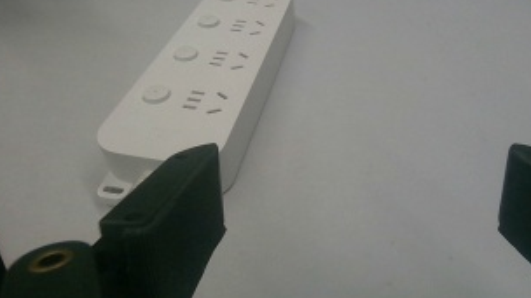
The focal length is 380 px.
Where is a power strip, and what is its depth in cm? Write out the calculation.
Location: (189, 107)
Endpoints: (143, 74), (257, 119)
Apparent size = √((257 − 143)² + (119 − 74)²) = 123 px
Physical size ≈ 7.4 cm
Depth = focal length × physical size / apparent size = 380 × 7.4 / 123 = 22.9 cm
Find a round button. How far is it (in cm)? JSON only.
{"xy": [156, 93], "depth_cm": 21.7}
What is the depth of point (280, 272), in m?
0.183
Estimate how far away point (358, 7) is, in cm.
37.6
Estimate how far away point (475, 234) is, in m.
0.206
